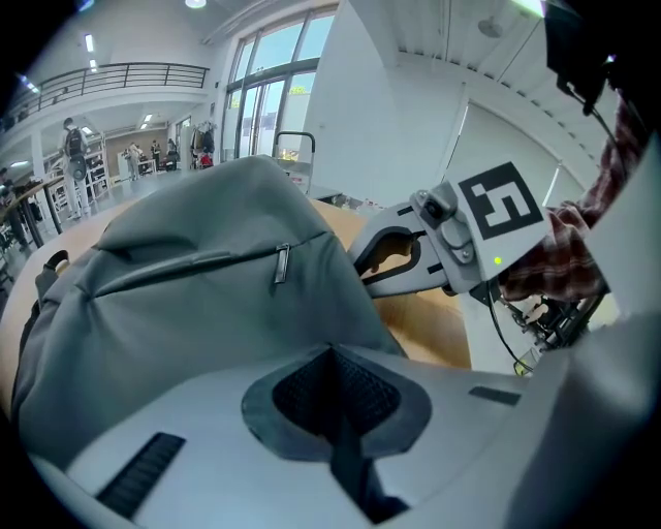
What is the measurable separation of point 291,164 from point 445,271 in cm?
191.6

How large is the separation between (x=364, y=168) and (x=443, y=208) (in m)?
2.552

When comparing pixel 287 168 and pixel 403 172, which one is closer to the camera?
pixel 287 168

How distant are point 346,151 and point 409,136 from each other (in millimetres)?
971

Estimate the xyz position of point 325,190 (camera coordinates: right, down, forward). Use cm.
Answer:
(-4.8, -118.1, 230.4)

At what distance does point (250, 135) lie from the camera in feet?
9.755

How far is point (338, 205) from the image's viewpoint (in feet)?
8.211

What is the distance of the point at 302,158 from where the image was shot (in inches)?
98.71

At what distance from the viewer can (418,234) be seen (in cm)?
13.3

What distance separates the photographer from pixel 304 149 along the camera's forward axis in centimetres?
240.5

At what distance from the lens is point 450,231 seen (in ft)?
0.353

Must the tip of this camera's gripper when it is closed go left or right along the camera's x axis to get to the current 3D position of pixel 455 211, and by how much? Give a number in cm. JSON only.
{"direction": "right", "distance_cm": 9.3}

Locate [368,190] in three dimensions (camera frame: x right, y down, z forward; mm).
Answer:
(618, -1182, 2269)

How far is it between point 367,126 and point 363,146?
313mm

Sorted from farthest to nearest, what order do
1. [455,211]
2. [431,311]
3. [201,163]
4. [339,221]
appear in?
[201,163] > [339,221] > [431,311] > [455,211]

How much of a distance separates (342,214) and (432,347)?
43.7 centimetres

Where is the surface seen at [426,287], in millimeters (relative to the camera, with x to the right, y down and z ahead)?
(84, 19, 121)

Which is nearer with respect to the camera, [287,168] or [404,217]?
[404,217]

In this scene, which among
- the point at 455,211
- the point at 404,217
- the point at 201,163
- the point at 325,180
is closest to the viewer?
the point at 455,211

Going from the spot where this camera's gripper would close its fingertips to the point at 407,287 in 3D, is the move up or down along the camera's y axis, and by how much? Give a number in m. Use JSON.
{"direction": "up", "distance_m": 0.034}

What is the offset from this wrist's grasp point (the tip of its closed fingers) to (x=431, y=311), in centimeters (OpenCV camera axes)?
(17.4, 2.8, 13.2)

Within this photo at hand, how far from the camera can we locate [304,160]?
251.4 cm

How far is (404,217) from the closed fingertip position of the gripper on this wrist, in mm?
121

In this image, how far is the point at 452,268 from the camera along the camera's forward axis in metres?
0.111

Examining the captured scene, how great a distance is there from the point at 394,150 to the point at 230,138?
4466 mm

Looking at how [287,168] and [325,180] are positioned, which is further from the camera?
[325,180]

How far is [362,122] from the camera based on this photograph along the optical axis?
1.820 m
